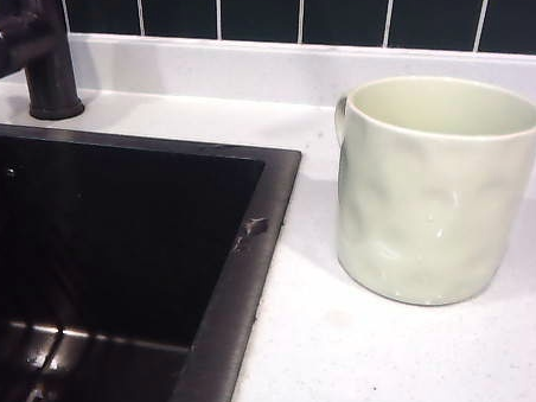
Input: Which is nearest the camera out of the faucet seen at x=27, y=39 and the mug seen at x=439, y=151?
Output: The mug.
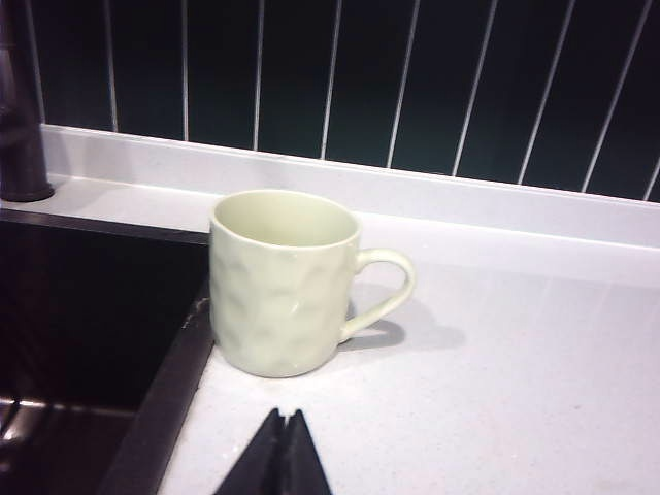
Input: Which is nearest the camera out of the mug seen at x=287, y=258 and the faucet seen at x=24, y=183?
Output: The mug.
